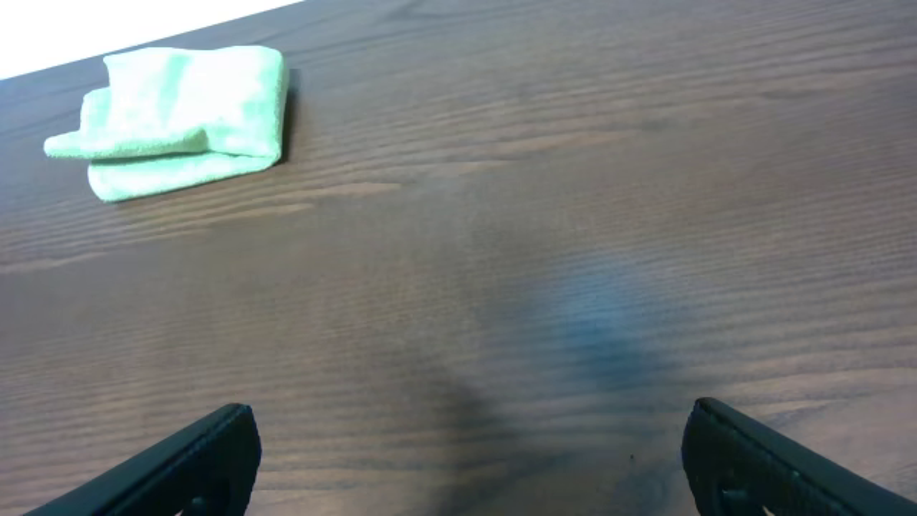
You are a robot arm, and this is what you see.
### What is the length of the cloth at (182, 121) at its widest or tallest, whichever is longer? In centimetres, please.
18.4 cm

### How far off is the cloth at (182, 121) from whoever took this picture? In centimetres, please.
34.3 cm

